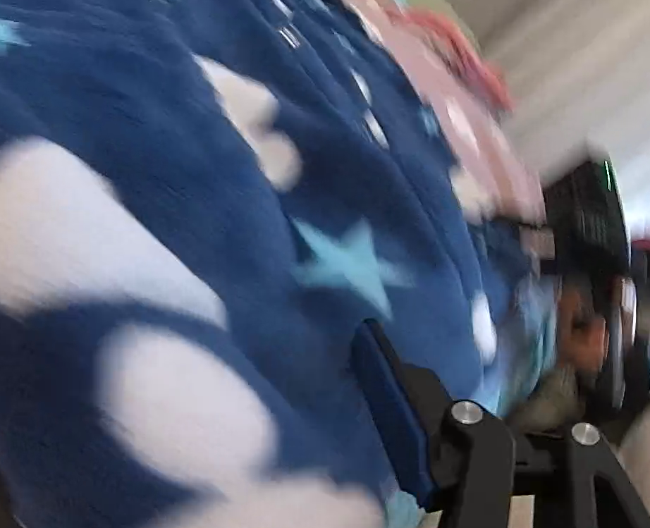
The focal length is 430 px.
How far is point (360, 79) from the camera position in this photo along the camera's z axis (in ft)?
1.045

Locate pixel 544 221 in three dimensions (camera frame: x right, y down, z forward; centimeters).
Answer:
(16.2, -2.6, 28.9)

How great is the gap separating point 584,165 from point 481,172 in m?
0.146

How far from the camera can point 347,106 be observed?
262 millimetres

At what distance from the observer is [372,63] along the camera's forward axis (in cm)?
35.9

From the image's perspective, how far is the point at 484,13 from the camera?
3.925 feet

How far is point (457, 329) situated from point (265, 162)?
0.105 m

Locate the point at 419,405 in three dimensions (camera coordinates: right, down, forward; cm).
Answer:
(2.4, 3.4, 10.0)

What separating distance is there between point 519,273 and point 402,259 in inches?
9.44

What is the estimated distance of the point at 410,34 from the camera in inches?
28.60

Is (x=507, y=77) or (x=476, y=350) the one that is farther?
(x=507, y=77)

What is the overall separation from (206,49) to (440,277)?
0.148 meters

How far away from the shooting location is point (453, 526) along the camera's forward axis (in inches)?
2.56

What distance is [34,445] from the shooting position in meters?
0.063

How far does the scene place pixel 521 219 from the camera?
0.292 metres

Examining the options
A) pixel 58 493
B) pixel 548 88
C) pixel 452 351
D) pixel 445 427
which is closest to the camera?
pixel 58 493

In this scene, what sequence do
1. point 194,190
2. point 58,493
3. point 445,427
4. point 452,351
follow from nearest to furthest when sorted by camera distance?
1. point 58,493
2. point 445,427
3. point 194,190
4. point 452,351

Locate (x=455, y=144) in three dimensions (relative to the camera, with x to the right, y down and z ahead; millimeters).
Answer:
(144, -124, 446)

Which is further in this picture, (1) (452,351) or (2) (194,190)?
(1) (452,351)

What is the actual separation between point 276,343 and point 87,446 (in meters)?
0.066

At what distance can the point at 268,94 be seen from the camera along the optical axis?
7.49 inches

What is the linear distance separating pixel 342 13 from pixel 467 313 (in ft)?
1.122

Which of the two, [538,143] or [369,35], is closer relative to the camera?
[369,35]
